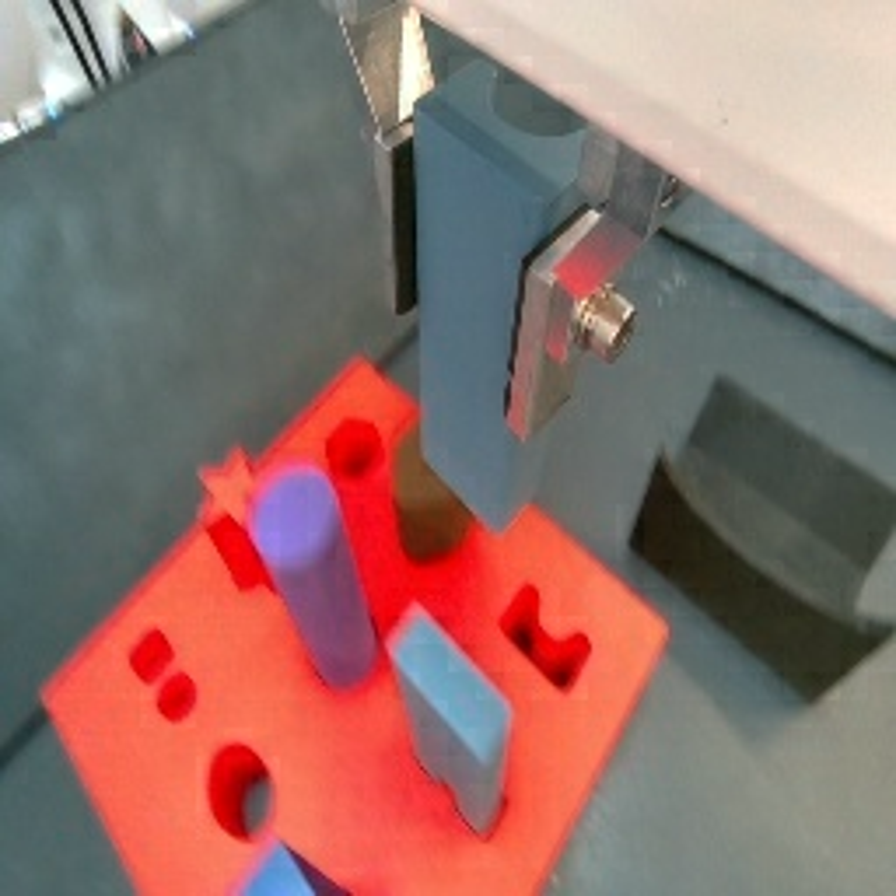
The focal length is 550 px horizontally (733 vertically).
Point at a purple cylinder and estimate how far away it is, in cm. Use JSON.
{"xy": [309, 561], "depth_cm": 19.6}
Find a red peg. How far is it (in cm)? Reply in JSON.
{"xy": [229, 484], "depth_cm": 27.1}
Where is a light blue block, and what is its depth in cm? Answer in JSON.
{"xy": [449, 719], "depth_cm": 16.6}
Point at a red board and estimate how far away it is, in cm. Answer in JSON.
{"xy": [176, 754], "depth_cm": 26.4}
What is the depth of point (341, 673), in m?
0.260
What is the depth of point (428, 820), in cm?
24.4
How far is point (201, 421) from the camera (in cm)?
36.7
